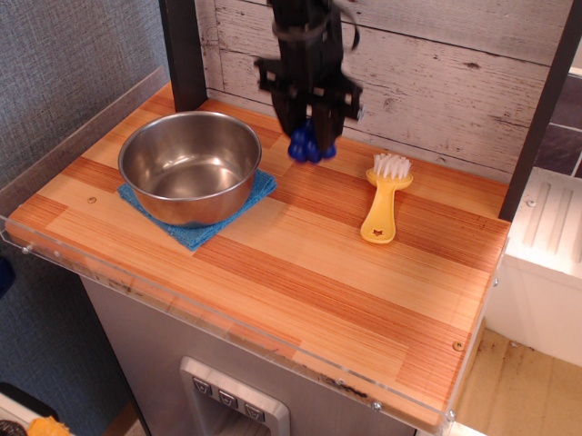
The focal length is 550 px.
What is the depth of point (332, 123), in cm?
44.6
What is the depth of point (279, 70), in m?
0.450
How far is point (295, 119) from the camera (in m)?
0.485
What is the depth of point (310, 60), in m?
0.415
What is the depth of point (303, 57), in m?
0.415
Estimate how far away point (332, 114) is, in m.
0.441
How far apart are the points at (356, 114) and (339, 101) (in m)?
0.021
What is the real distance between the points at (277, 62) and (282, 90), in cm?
2.3
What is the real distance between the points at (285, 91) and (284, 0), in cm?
8.7
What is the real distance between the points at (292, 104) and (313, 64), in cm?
5.9
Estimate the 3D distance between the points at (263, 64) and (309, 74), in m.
0.054
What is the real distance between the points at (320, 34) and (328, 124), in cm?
7.3
